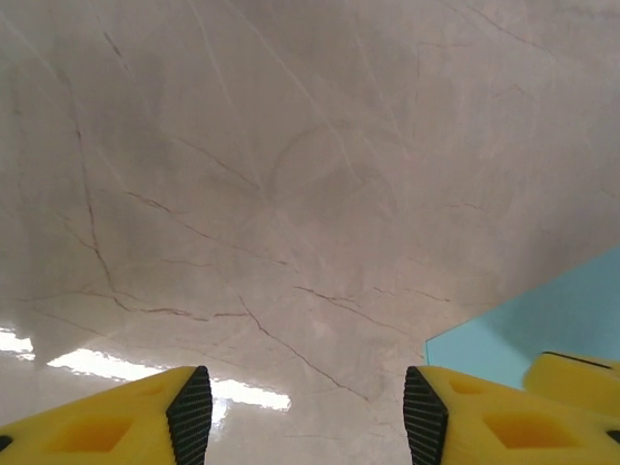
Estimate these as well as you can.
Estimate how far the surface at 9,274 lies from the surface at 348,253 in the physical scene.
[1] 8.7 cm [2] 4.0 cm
1

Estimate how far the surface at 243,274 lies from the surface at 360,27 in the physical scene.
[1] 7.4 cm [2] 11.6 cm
1

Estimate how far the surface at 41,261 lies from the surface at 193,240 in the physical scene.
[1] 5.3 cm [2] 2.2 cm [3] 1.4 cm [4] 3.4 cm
4

